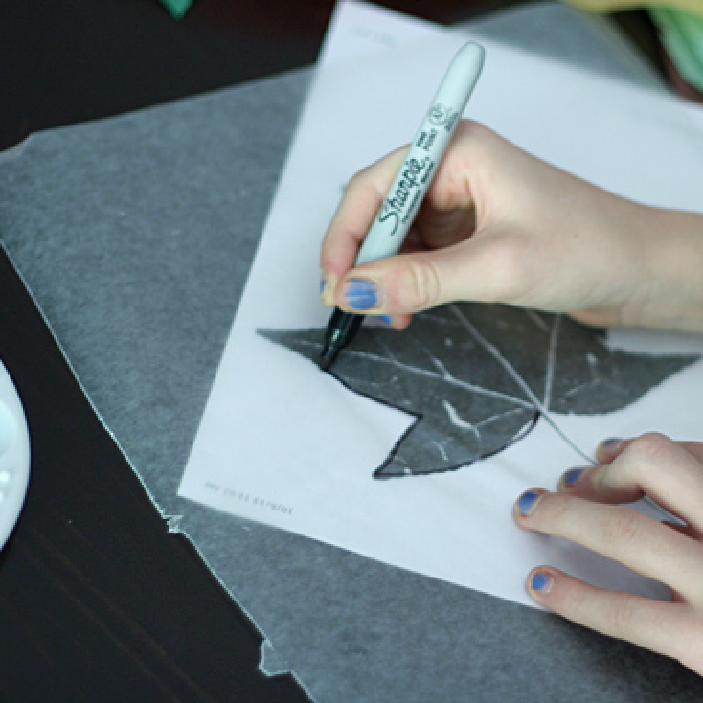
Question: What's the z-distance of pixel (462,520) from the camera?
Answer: About 45.2 centimeters.

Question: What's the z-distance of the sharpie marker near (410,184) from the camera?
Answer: About 44.6 centimeters.

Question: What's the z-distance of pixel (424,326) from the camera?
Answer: About 48.9 centimeters.

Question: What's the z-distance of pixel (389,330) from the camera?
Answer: About 48.4 centimeters.

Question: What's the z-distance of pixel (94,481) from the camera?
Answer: About 43.0 centimeters.

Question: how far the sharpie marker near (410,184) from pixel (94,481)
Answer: About 14.3 centimeters.

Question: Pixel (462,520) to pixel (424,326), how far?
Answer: About 7.8 centimeters.

